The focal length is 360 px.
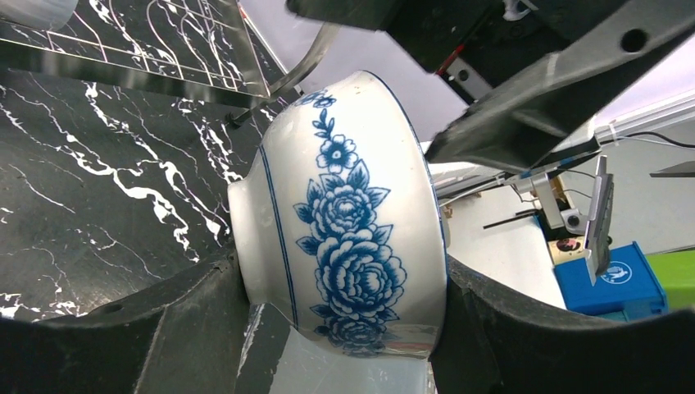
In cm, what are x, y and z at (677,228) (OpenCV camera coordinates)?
(225.7, 18.9, 234.9)

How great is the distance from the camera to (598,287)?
218.0 centimetres

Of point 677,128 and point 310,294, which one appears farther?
point 677,128

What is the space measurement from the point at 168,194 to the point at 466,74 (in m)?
0.309

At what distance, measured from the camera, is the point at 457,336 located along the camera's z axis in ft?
0.299

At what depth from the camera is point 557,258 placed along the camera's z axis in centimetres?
250.3

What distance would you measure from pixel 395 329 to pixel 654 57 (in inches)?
5.52

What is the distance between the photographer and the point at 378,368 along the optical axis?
1.909 ft

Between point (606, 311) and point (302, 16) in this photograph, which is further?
point (606, 311)

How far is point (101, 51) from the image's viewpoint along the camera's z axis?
13.92 inches

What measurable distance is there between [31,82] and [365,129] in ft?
1.104

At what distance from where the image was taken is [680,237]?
2325mm

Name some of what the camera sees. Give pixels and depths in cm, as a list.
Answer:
- bowl (352, 204): 9.8 cm

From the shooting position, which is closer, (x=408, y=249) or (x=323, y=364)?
(x=408, y=249)

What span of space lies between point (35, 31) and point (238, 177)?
9.26 inches

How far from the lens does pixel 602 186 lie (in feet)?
2.024

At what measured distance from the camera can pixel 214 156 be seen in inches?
17.13

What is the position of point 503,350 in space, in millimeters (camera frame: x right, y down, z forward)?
(30, 28, 66)
